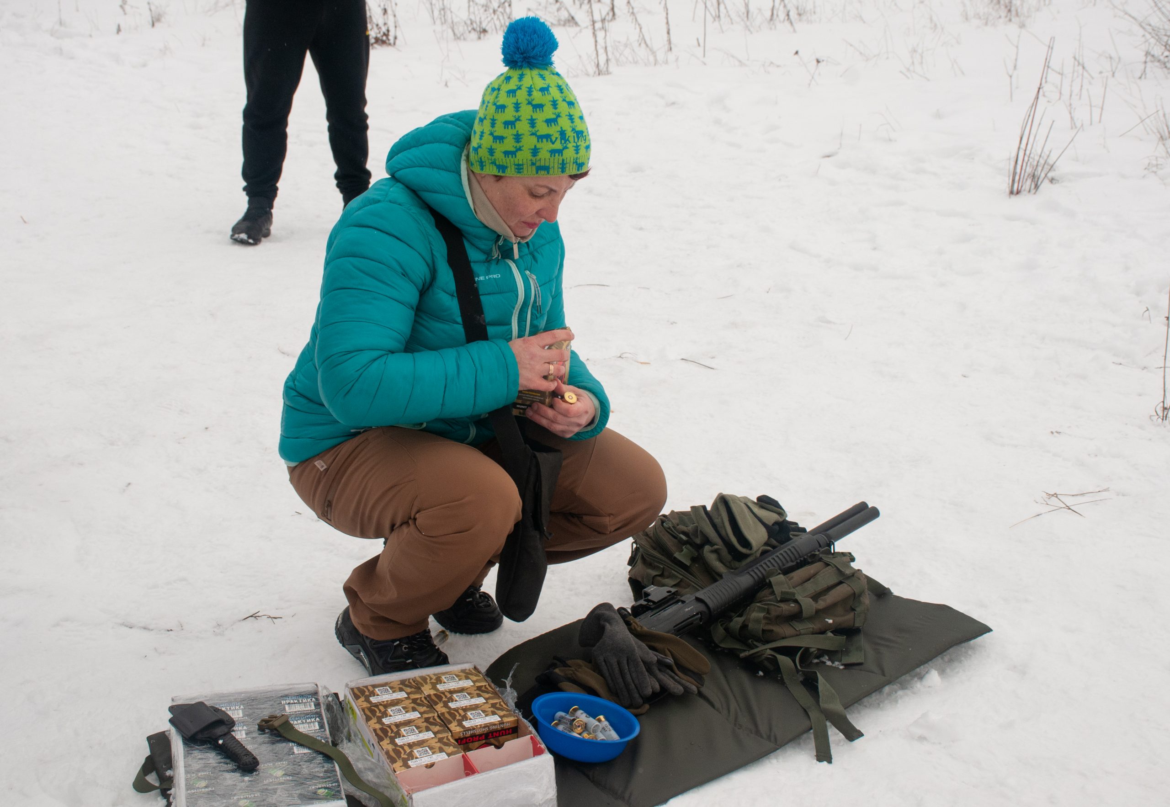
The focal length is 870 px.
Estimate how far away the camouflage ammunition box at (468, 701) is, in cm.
180.3
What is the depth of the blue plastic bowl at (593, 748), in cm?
185.8
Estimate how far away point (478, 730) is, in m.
1.717
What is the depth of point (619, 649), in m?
1.962
